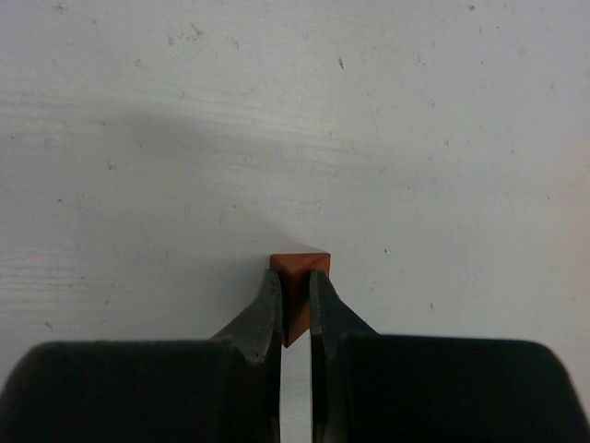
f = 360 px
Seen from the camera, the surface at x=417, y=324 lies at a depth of 18.9 centimetres.
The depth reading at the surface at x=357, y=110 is 15.9 centimetres.
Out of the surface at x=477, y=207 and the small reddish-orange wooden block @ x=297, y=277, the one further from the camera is the surface at x=477, y=207.
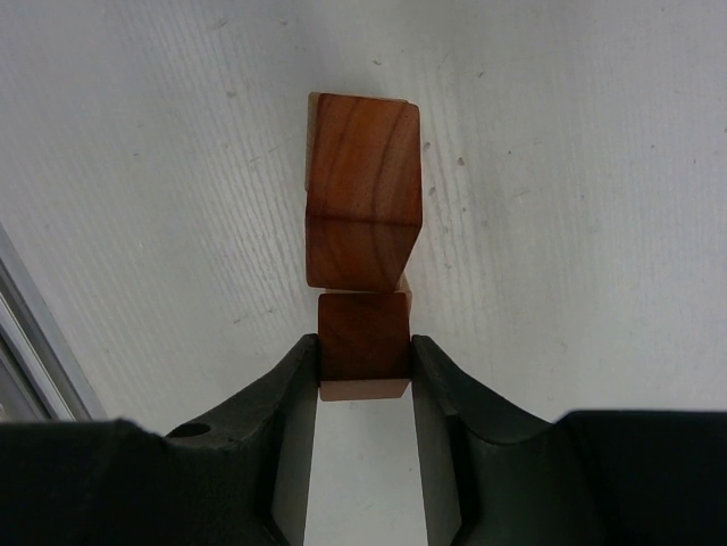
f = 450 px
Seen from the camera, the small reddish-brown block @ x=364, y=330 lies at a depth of 15.0 centimetres.
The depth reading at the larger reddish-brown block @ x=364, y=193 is 12.2 centimetres.
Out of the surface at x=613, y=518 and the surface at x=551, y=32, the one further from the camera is the surface at x=551, y=32.
